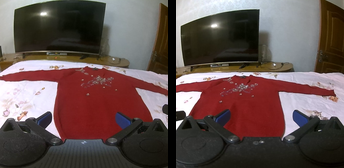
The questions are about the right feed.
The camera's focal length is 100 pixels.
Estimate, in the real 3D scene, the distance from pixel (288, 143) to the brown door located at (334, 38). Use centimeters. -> 179.2 cm
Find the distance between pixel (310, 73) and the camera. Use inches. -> 32.7 in
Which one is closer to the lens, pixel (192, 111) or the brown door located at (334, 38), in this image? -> Pixel (192, 111)
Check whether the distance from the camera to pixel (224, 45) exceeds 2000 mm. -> No
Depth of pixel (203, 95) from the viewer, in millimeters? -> 467 mm
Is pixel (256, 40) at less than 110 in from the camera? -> Yes
